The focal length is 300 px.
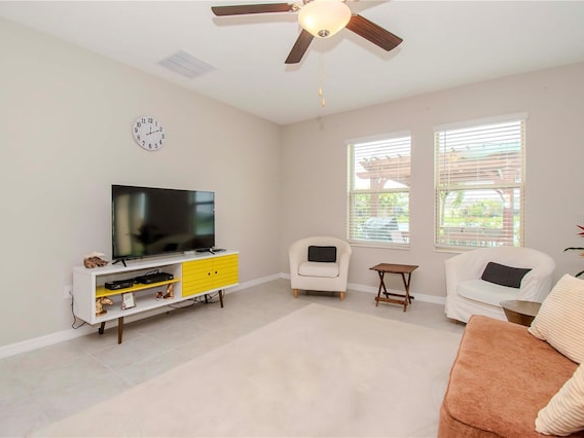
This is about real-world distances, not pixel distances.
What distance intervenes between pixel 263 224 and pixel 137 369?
330 cm

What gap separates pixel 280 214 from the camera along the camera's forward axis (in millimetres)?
5715

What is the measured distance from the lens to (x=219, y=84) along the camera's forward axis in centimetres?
383

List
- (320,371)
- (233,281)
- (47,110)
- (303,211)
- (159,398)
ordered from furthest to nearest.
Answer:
1. (303,211)
2. (233,281)
3. (47,110)
4. (320,371)
5. (159,398)

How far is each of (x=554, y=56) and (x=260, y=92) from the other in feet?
10.9

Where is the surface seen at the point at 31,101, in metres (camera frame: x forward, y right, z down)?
(2.64, -2.39, -1.08)

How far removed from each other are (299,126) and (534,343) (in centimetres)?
459

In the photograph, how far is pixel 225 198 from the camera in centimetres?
458

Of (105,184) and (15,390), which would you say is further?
(105,184)

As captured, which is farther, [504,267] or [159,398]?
[504,267]

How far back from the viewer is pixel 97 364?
2.40 meters

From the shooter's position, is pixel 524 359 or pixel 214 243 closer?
pixel 524 359

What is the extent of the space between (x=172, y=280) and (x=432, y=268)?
11.3 feet

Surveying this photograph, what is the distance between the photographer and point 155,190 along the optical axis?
3.29 m

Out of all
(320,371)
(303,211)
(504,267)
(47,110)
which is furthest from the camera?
(303,211)

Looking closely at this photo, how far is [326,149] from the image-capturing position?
5.12 m

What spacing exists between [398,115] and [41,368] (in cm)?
497

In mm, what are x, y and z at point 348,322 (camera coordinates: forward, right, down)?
(3325, 626, 1159)

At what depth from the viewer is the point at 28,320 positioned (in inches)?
103

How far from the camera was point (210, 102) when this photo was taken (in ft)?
14.0

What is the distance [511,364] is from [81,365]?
9.86 ft

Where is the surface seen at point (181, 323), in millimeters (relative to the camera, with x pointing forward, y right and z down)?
(3336, -1264, 1191)

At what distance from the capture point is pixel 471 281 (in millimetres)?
3448
